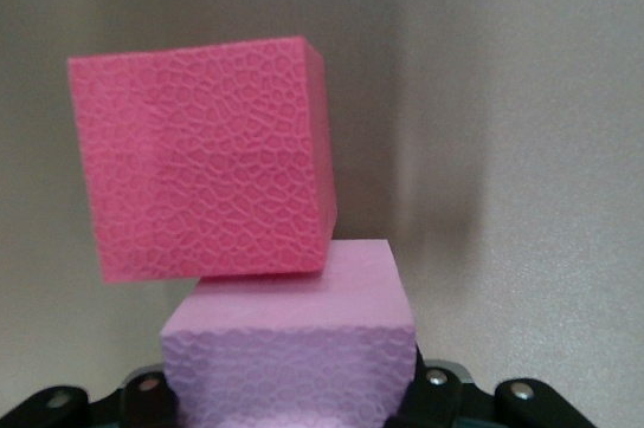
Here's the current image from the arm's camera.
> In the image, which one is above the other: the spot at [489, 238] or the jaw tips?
the spot at [489, 238]
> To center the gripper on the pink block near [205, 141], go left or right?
left
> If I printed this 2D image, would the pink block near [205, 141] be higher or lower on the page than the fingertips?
higher
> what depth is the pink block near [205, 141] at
114 millimetres
